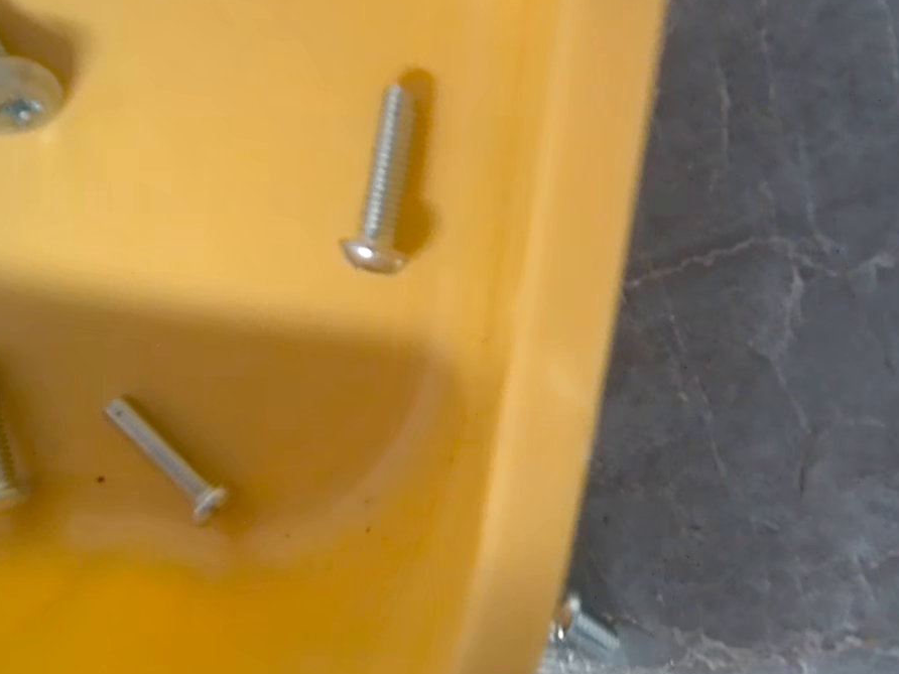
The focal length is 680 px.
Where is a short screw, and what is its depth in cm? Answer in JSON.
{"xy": [125, 416], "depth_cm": 10.5}
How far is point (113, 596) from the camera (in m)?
0.102
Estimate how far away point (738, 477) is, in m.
0.111
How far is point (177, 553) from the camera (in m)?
0.108
